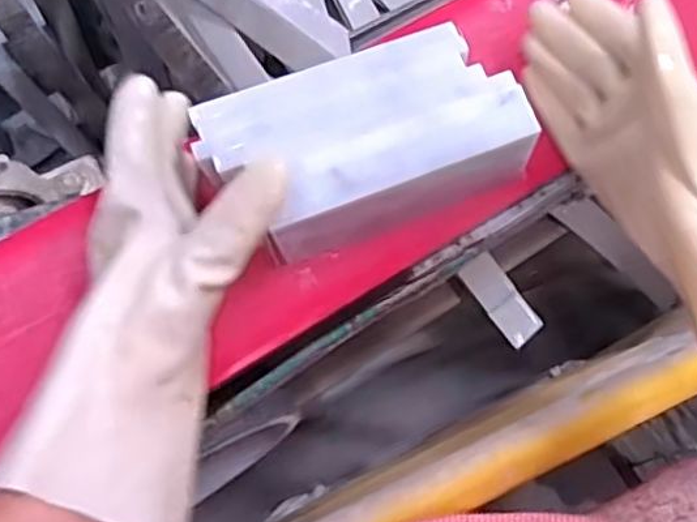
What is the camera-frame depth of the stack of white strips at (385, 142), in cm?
44.6
